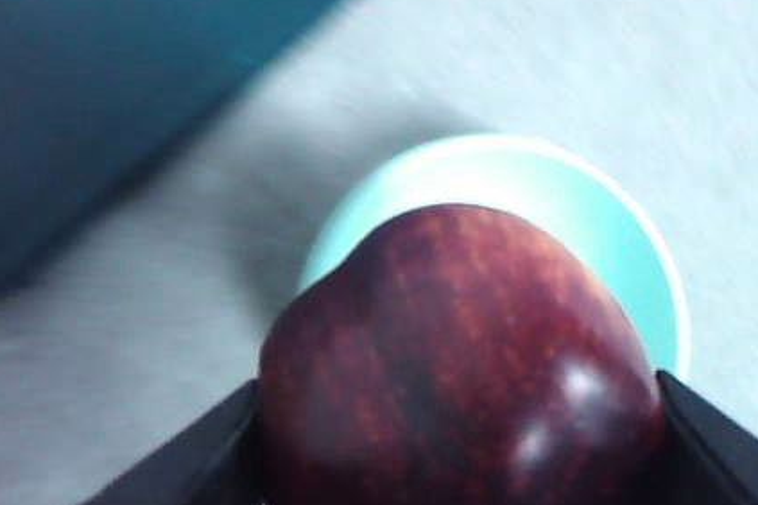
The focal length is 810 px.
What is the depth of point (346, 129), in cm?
30.7
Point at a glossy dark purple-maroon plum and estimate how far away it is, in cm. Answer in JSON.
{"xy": [463, 418], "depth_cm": 9.4}
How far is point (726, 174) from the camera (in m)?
0.341
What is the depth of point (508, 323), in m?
0.100
